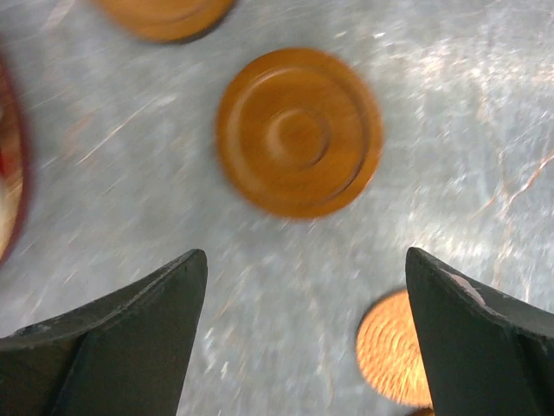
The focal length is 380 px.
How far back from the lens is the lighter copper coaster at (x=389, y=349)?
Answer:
The camera is 26.9 centimeters from the lighter copper coaster at (x=389, y=349).
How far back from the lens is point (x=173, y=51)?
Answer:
The camera is 25.0 centimeters from point (x=173, y=51).
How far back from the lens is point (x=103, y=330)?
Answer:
The camera is 7.8 centimeters from point (x=103, y=330).
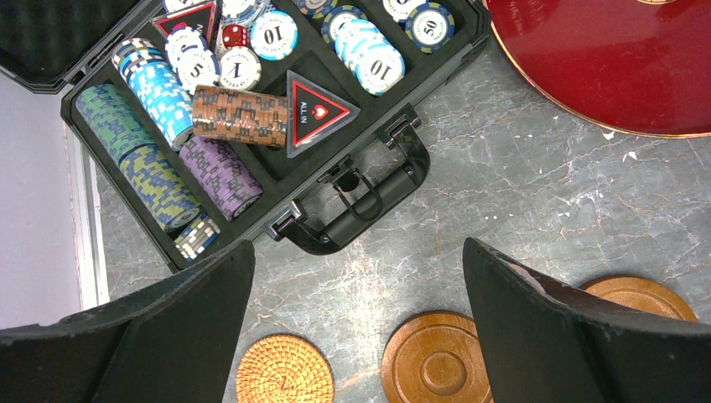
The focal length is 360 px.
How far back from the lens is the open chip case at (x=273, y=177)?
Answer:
The camera is 30.4 centimeters from the open chip case at (x=273, y=177).
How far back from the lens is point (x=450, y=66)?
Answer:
The camera is 28.2 centimeters from point (x=450, y=66).
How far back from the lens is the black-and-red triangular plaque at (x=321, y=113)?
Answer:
The camera is 29.3 centimeters from the black-and-red triangular plaque at (x=321, y=113).
